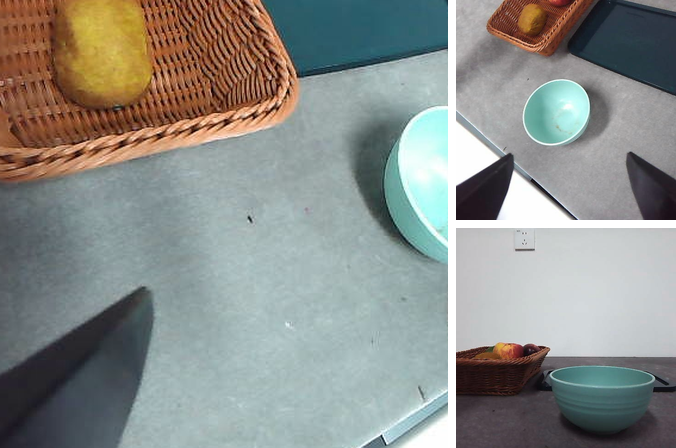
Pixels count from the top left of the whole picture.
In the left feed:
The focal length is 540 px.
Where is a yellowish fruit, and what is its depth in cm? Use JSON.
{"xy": [100, 48], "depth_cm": 30.2}
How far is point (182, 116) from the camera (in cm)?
36.1
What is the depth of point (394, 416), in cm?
34.2
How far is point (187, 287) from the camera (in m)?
0.32
